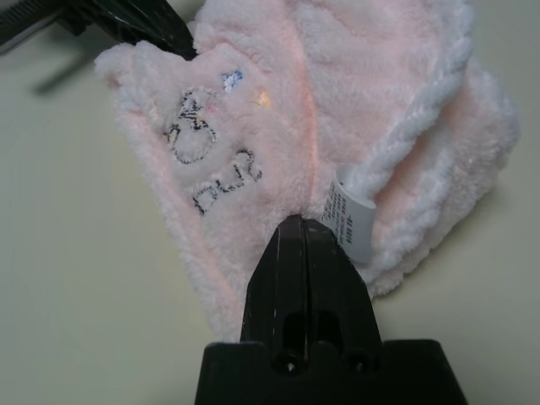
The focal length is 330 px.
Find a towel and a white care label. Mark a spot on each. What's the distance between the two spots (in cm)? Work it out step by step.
Towel: at (299, 89), depth ≈ 11.9 cm
White care label: at (349, 213), depth ≈ 9.8 cm
Gap across the image ≈ 4.6 cm
Depth gap = 11.9 - 9.8 = 2.1 cm
Total distance = √(gap across the image² + depth gap²) = √(4.6² + 2.1²) = 5.1 cm
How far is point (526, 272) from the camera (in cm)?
12.1
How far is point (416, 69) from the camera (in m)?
0.103
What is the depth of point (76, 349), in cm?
10.7
